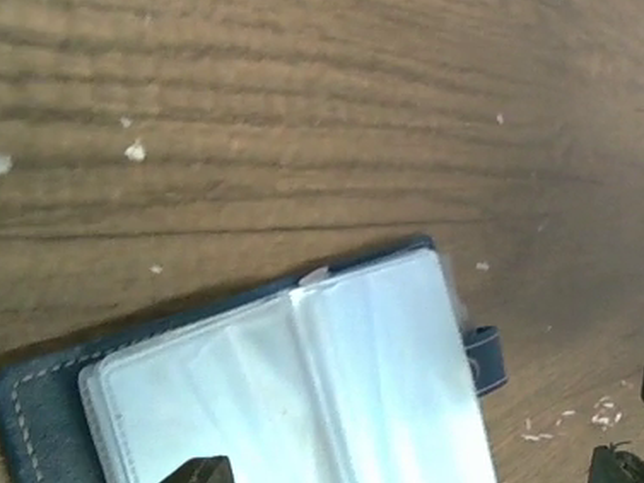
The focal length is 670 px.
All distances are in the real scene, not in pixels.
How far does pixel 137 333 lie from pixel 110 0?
86 millimetres

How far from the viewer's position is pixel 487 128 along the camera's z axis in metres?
0.304

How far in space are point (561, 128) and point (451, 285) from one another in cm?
15.1

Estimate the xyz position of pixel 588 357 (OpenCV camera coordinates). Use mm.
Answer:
(141, 62, 340)

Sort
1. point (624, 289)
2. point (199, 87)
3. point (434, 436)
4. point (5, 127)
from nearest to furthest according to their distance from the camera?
point (5, 127)
point (199, 87)
point (434, 436)
point (624, 289)

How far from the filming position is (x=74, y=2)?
0.174 m

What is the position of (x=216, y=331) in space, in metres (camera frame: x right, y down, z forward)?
(-0.026, 0.023, 0.173)

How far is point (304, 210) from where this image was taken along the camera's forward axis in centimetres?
21.6

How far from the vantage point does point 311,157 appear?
222mm

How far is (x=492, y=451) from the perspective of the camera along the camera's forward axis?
10.44 inches

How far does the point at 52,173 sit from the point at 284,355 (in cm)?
7.3

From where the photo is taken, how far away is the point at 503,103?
0.319m

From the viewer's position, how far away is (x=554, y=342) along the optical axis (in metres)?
0.315

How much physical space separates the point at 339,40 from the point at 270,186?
0.225ft

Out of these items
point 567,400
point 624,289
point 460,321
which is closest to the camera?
point 460,321

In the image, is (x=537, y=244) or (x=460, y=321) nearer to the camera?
(x=460, y=321)

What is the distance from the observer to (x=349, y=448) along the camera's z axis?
197 mm

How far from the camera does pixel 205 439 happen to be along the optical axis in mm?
166

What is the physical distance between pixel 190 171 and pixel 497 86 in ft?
0.609

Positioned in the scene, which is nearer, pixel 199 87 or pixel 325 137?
pixel 199 87

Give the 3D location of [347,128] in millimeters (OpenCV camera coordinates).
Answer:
(9, -40, 236)

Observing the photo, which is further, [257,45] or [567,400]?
[567,400]

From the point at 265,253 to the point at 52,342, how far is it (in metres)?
0.066
